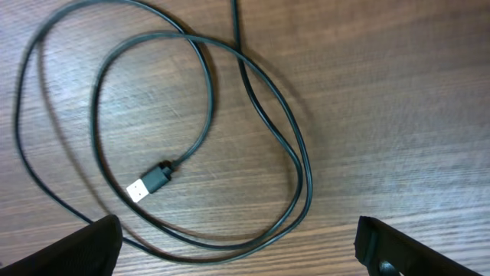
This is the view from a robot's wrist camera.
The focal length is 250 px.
Which way is the connector seen at column 157, row 177 from the fingertips, left or right, and how far?
[1] 6cm right
[2] 6cm left
2
What is the depth gap between the gripper fingertips and the connector seen at column 157, row 177, along the approach direction only?
[1] 4cm
[2] 7cm
[3] 11cm
2
